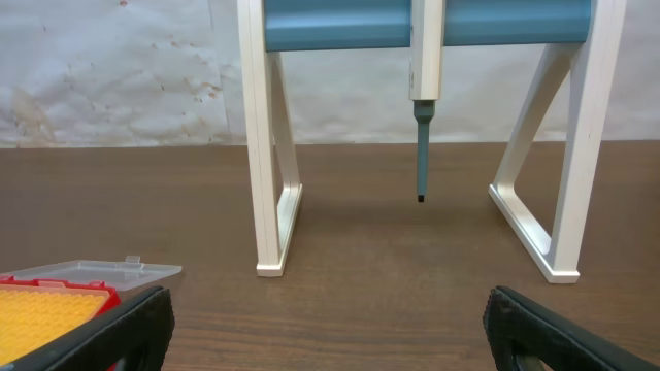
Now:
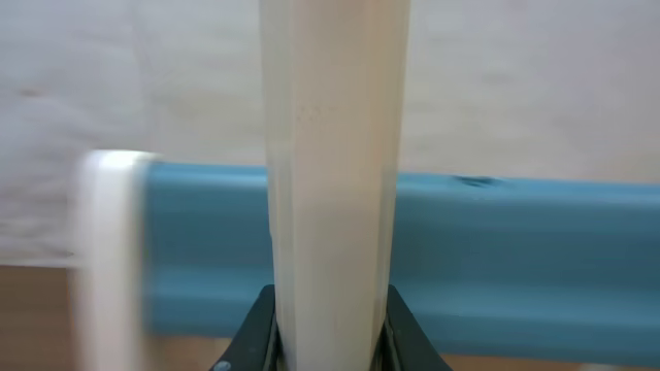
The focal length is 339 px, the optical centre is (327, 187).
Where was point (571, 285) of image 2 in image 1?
out of view
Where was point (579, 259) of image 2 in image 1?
out of view
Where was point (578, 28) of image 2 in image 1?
out of view
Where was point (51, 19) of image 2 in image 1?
out of view
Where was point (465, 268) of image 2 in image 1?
out of view
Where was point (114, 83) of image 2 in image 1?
out of view
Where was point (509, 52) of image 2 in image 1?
out of view
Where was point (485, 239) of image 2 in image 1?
out of view
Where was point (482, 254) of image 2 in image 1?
out of view
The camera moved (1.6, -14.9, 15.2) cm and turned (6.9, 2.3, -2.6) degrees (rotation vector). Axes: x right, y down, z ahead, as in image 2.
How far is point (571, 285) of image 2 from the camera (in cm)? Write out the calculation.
In image 1: out of view, so can't triangulate
Estimated depth ≈ 13.2 cm
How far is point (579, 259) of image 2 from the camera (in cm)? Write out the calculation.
In image 1: out of view, so can't triangulate
Estimated depth ≈ 12.9 cm
